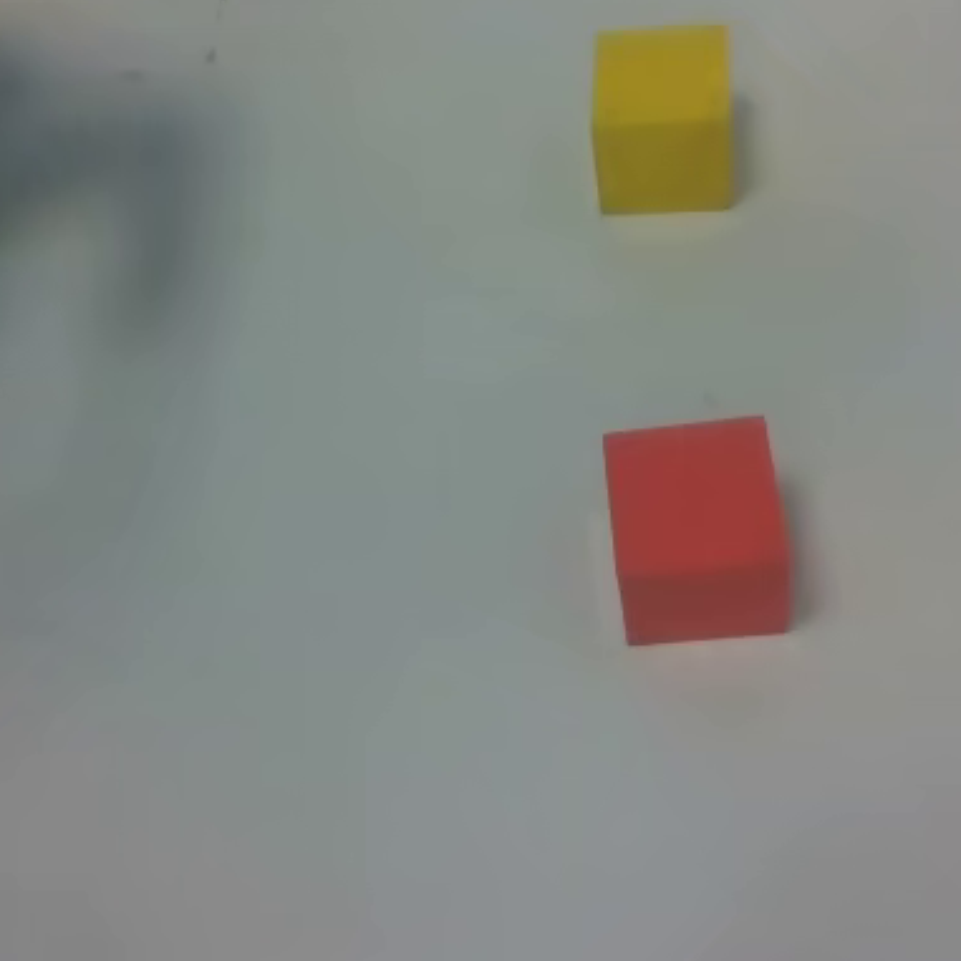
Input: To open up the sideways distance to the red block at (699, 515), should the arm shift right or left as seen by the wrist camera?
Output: left
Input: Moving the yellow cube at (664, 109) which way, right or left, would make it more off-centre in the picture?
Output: right
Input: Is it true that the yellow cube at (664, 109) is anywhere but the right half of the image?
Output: no
